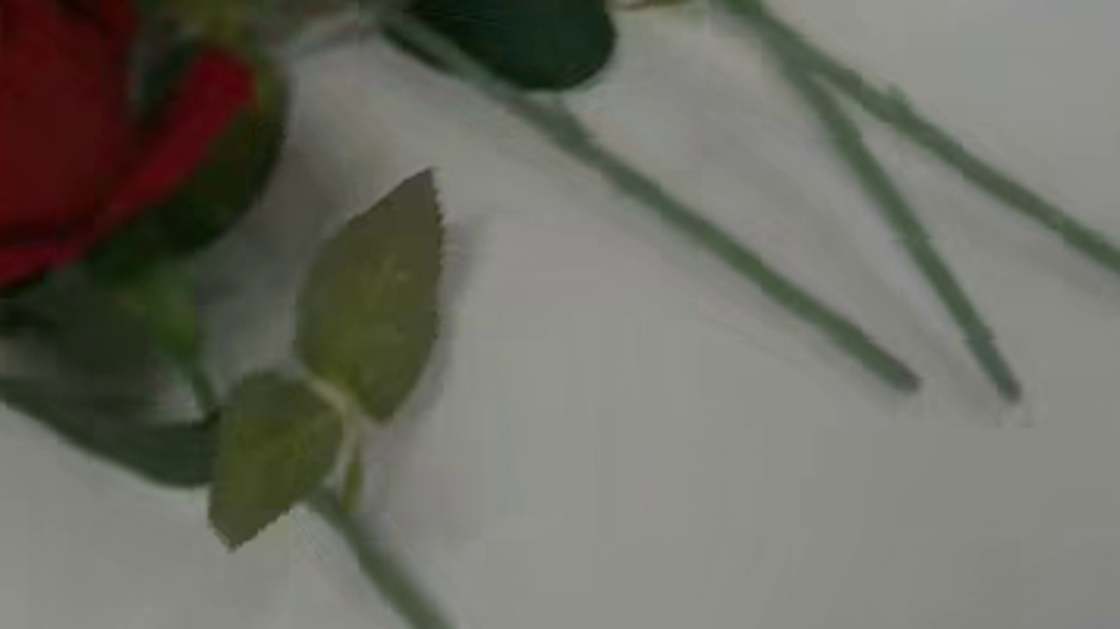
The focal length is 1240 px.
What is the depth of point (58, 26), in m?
0.232
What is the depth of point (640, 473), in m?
0.299
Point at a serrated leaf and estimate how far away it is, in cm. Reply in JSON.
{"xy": [372, 309], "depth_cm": 27.3}
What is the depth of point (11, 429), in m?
0.274
